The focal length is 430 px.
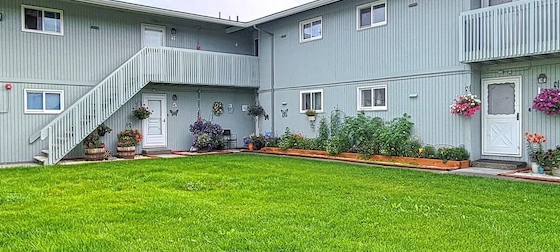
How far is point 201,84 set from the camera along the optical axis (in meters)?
14.2

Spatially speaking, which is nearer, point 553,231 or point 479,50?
point 553,231

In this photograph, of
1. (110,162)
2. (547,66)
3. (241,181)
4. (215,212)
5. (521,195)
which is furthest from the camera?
(110,162)

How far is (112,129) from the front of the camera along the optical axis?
12.9 metres

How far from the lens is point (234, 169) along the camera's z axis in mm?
9325

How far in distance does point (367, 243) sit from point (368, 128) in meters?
7.98

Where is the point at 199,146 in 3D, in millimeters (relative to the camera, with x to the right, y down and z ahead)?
(-2674, 681, 14319)

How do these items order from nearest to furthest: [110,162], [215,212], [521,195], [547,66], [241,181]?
1. [215,212]
2. [521,195]
3. [241,181]
4. [547,66]
5. [110,162]

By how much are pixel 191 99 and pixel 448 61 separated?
836cm

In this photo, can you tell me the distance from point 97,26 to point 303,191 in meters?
9.21

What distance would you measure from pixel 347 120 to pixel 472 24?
4061 mm

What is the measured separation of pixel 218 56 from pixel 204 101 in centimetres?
171

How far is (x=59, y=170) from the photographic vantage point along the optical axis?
30.6ft

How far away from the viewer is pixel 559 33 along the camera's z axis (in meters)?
8.41

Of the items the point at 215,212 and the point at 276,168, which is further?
the point at 276,168

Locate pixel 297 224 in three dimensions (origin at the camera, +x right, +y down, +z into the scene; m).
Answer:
(0.19, 1.06, 4.65)

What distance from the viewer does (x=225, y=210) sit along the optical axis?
5.29m

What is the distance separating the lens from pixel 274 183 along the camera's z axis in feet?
24.4

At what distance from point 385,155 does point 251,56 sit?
6.84 meters

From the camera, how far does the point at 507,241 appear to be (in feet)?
13.3

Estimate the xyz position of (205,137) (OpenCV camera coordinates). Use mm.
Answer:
(-2479, 383, 14351)

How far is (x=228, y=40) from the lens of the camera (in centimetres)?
1599

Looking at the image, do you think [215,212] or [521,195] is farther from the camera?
[521,195]
